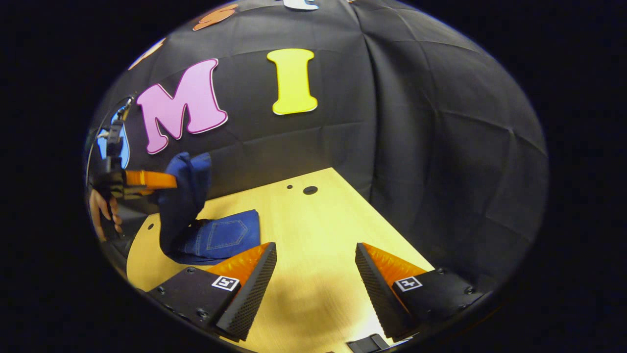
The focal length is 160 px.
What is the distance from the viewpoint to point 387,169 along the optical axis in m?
0.653

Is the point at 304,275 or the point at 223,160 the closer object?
the point at 304,275

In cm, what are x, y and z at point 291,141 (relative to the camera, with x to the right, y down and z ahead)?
(-7.8, -15.4, 55.8)

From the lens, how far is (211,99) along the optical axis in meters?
0.364

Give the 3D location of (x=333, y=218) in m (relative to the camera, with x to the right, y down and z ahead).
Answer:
(0.062, 0.130, 0.407)

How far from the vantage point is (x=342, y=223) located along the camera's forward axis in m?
0.384

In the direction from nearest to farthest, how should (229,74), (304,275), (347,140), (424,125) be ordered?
(304,275) → (229,74) → (424,125) → (347,140)

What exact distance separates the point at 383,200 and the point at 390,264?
0.721m

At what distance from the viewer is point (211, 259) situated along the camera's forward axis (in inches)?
10.70

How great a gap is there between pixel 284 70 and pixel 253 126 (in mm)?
256

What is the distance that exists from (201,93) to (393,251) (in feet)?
2.472

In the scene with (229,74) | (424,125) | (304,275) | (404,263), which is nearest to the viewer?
(404,263)

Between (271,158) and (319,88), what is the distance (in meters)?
0.355

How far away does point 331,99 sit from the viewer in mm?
506

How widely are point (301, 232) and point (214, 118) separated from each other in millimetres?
498

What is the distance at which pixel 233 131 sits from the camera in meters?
0.460

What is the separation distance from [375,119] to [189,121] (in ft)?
2.501

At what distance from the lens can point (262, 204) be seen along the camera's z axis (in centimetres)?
52.3

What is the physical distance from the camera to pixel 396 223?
70.7 centimetres

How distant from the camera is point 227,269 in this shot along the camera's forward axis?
3.22 inches

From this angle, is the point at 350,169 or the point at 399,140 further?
the point at 350,169

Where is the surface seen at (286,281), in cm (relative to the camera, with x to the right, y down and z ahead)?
(-5.2, 24.5, 24.7)

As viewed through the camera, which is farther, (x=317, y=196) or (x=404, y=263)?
(x=317, y=196)
